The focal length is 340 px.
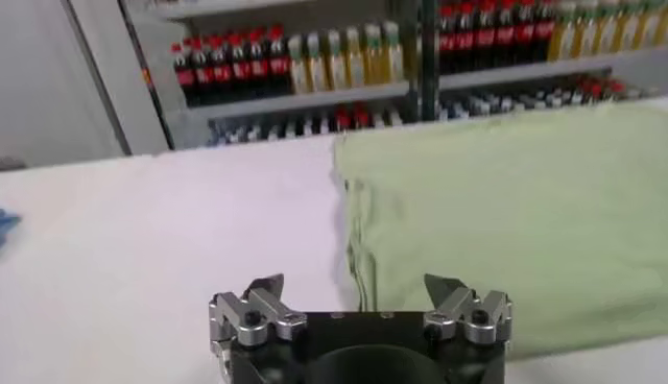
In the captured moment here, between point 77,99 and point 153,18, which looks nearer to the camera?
point 153,18

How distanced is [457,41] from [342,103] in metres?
0.47

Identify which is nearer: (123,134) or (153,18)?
(153,18)

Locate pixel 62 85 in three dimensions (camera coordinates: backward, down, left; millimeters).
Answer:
(-1843, -601, 1498)

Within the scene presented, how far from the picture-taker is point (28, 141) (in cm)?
199.1

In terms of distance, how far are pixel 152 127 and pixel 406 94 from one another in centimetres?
150.5

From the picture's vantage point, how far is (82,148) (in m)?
2.04

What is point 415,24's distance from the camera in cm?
113.2

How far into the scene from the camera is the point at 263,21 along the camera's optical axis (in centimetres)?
121.3

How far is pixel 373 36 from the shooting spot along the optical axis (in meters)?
1.22

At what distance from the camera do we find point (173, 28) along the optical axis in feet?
4.00

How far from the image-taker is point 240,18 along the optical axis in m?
1.21

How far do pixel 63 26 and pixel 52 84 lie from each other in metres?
0.33

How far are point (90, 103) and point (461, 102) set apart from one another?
1968 millimetres

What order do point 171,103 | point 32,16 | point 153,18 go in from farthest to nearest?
1. point 32,16
2. point 171,103
3. point 153,18

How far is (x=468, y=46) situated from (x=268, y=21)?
2.336 feet

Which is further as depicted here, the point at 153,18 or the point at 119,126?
the point at 119,126

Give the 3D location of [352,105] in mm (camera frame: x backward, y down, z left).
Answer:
(-1356, -354, -58)

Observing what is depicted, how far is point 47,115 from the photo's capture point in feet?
6.31

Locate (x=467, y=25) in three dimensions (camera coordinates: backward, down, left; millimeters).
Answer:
(-1177, -588, -449)

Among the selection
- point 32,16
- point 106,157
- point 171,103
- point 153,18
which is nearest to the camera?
point 153,18

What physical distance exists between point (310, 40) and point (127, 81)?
1226mm

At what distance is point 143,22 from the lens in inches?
44.69
